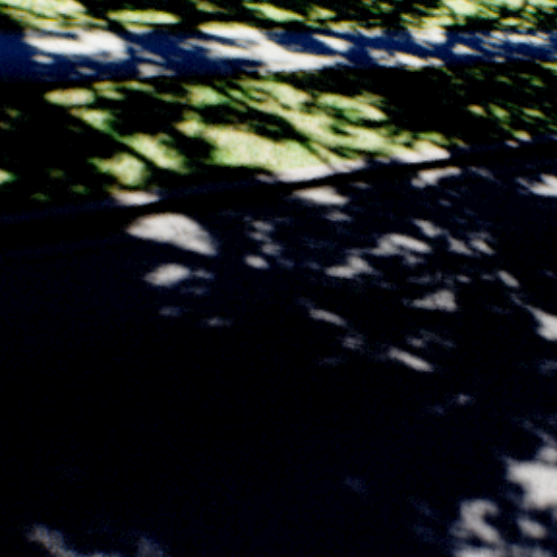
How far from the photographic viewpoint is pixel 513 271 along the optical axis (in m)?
6.10

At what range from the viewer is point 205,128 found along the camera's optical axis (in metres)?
7.00

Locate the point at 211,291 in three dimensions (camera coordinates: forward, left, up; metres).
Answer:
(5.34, 0.51, -0.14)

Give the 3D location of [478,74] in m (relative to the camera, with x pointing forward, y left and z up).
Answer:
(9.43, -3.08, 3.05)

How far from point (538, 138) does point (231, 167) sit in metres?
4.38

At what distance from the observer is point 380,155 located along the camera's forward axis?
23.5 ft

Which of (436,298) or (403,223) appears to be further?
(403,223)

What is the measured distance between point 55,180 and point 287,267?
211cm

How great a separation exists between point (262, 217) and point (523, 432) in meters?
3.17

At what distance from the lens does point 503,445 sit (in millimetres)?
4425

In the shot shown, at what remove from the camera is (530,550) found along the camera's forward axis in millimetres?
3784

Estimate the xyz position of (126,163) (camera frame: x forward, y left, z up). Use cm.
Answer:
(631, 133, 101)

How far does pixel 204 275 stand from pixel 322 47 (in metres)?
4.96

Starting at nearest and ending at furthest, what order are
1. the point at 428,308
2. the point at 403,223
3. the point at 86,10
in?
the point at 428,308
the point at 403,223
the point at 86,10

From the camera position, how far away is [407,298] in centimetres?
557

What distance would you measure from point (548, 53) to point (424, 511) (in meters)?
9.50

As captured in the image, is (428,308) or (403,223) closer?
(428,308)

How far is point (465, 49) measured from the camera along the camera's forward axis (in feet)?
33.1

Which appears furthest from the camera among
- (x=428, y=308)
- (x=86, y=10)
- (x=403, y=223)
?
(x=86, y=10)

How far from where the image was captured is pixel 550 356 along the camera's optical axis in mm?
5222

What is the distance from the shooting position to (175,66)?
7.91m

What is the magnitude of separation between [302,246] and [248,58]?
3.50m
